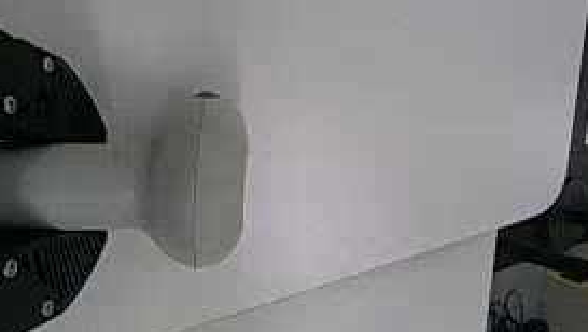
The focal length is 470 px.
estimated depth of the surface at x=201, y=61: 226 mm.
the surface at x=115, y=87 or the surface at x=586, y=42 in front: The surface at x=115, y=87.
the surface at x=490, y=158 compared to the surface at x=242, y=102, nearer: The surface at x=242, y=102.
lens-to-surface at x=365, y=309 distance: 382 mm.
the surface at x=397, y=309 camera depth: 408 mm.
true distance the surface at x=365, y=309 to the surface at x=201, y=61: 251 mm.
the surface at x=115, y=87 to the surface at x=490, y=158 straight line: 291 mm.
